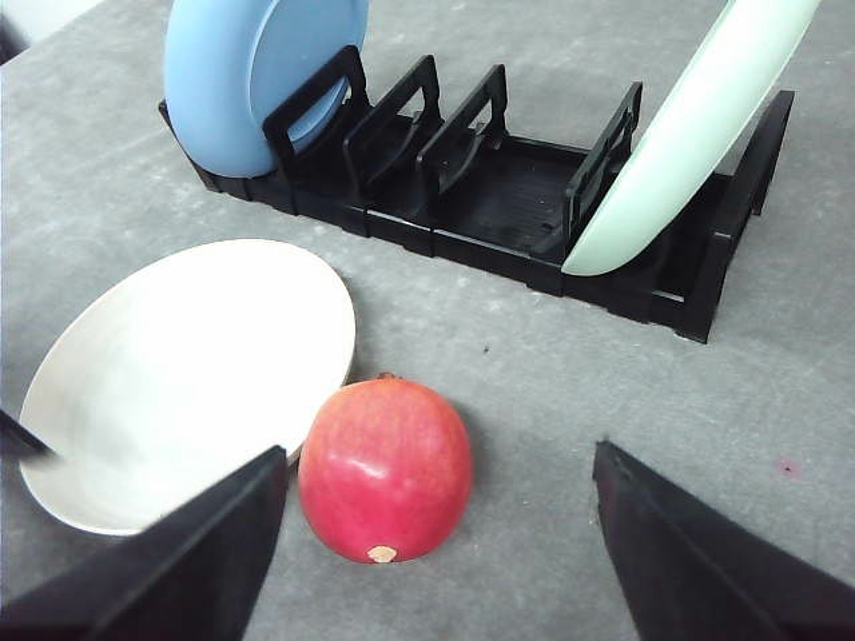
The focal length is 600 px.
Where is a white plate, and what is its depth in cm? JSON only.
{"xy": [175, 362], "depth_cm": 39.1}
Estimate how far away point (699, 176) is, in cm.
23.3
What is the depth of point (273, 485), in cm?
11.3
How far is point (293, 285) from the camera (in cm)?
40.2
